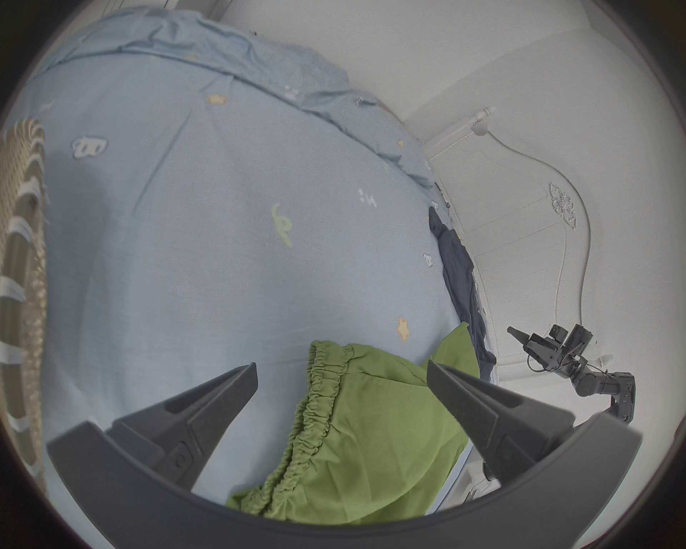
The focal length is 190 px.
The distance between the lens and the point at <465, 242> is 834 millimetres.
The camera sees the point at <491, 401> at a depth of 50 millimetres.
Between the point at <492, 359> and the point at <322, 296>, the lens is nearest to the point at <322, 296>.
